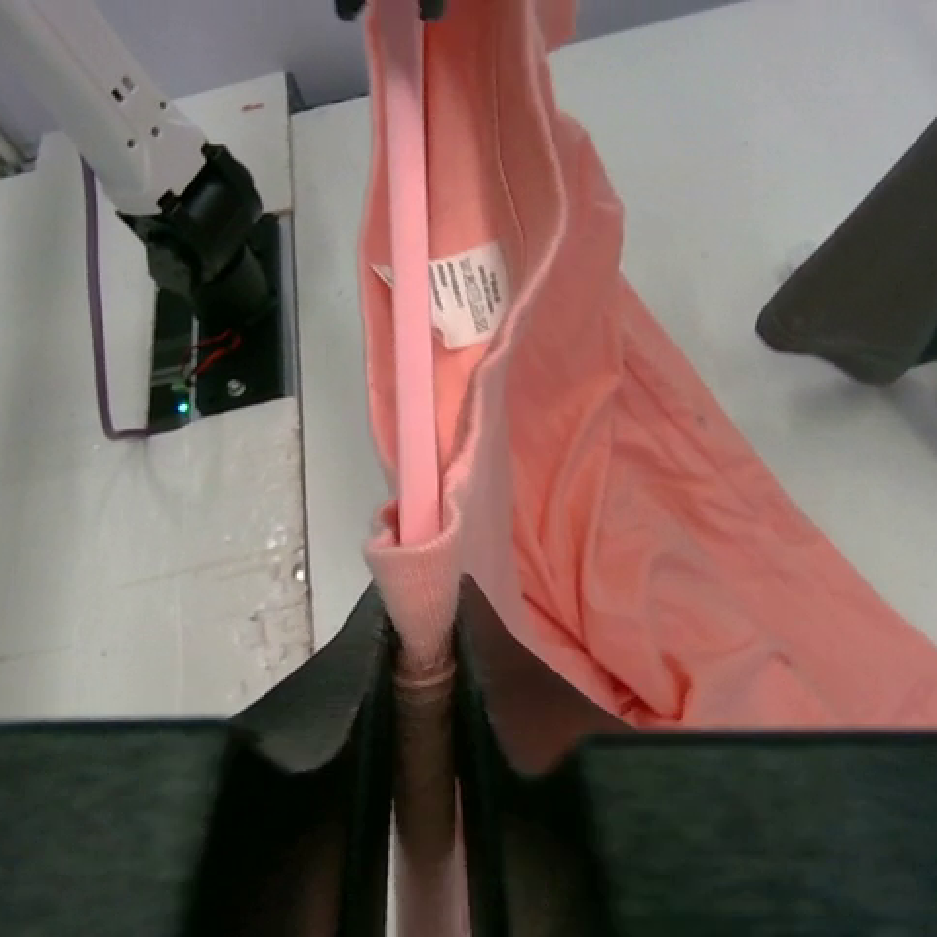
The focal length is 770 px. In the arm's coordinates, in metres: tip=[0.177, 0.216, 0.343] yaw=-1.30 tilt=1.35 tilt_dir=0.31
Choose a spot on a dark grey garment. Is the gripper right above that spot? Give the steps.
Dark grey garment: at (930, 274)
Spot straight below the gripper: (427, 572)
Offset right in the picture ≈ 0.221 m
Offset up in the picture ≈ 0.220 m
Picture right, in the arm's axes = (cos(yaw), sin(yaw)) = (cos(-1.30), sin(-1.30)) = (0.267, -0.964)
Picture up, in the arm's axes = (-sin(yaw), cos(yaw)) = (0.964, 0.267)
Move = offset right × picture right + offset up × picture up = 0.221 × (0.267, -0.964) + 0.220 × (0.964, 0.267) = (0.271, -0.154) m
New position = tip + move = (0.177, 0.216) + (0.271, -0.154) = (0.448, 0.062) m
Distance to move = √(0.271² + (-0.154)²) = 0.312 m
Lined up (within 0.02 m)? 0.312 ≥ 0.02, so no
